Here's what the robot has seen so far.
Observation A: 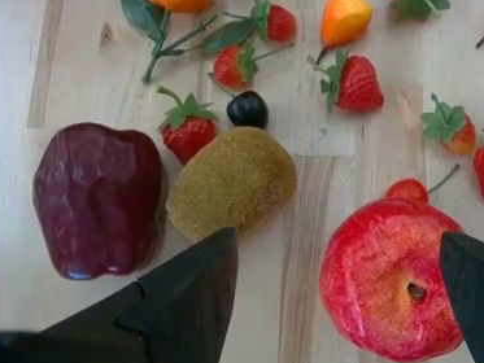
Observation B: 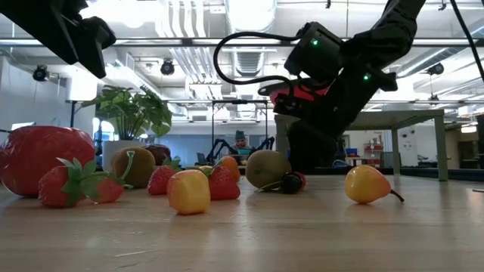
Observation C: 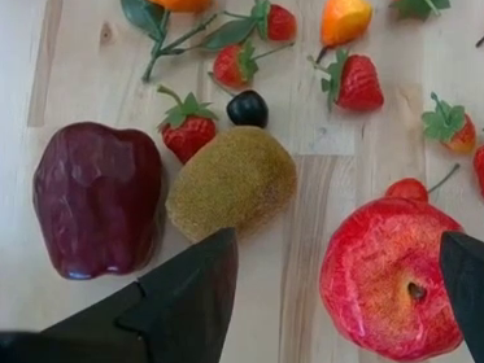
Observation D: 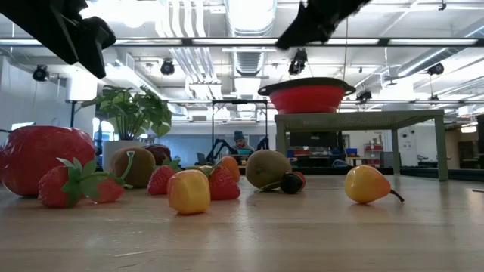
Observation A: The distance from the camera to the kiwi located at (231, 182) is 21 centimeters.
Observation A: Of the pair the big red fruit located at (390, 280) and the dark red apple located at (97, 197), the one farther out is the dark red apple.
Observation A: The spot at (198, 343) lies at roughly 8 centimeters from the camera.
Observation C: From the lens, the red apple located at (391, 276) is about 18 centimeters away.
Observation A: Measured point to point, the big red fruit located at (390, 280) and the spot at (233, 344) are 11 centimeters apart.
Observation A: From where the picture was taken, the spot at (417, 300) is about 18 centimeters away.
